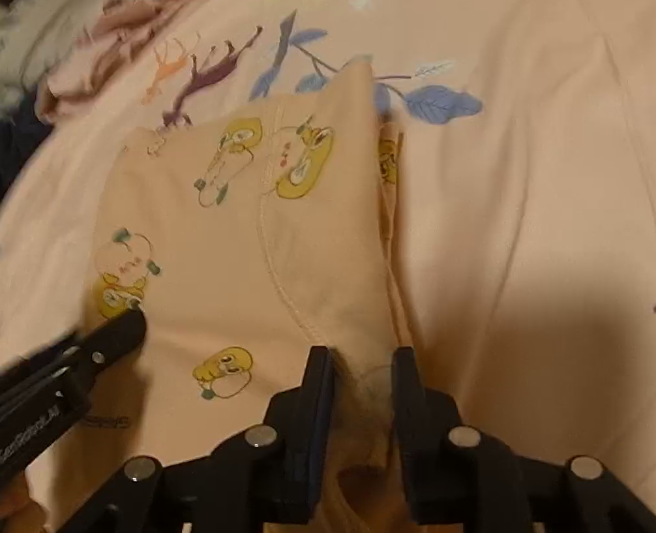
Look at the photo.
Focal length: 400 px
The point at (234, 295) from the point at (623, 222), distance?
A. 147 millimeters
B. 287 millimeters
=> A
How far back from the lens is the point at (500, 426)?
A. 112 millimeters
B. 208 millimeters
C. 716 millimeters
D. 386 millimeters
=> A
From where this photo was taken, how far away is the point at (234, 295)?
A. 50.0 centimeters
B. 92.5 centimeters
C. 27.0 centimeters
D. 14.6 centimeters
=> D
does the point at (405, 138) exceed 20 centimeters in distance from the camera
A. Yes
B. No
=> B
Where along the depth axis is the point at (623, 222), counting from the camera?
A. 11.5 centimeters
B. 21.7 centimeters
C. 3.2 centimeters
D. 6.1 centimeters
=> A
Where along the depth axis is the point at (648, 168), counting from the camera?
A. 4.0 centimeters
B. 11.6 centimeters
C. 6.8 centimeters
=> B
